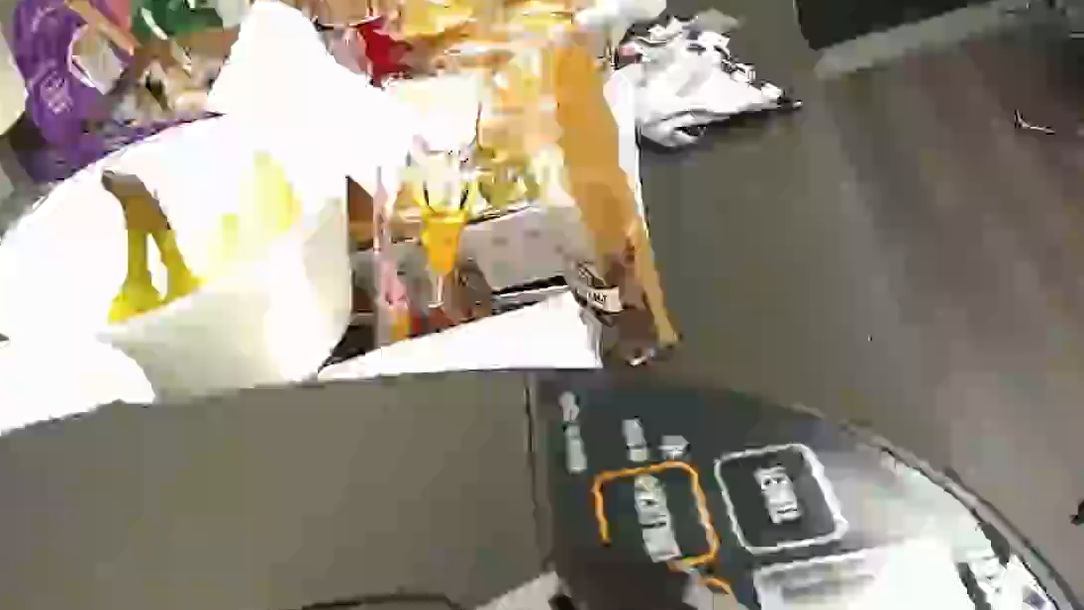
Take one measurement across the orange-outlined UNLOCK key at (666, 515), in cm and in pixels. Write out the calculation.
True size ≈ 1.8 cm
Opposite edges: (598, 527), (708, 509)
Size in pixels = √((708 − 598)² + (527 − 509)²) = 111 px
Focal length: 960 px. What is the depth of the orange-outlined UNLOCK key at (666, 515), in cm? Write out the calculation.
Distance = focal length × true size / size in pixels = 960 × 1.8 / 111 = 15.6 cm
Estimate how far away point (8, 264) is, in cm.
55.1
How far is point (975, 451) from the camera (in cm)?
170.3
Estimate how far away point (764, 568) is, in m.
0.15
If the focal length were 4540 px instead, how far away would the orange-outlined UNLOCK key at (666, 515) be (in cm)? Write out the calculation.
Distance = focal length × true size / size in pixels = 4540 × 1.8 / 111 = 73.6 cm
